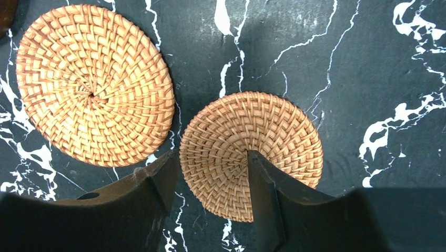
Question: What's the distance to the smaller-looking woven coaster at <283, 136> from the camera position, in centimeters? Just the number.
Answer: 14.5

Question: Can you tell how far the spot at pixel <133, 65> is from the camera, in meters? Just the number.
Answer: 0.140

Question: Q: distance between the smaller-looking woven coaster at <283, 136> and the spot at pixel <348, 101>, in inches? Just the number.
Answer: 1.8

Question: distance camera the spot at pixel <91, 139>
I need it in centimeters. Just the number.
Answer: 16.0

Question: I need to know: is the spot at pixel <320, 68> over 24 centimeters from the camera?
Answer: no

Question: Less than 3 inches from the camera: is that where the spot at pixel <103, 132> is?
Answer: no

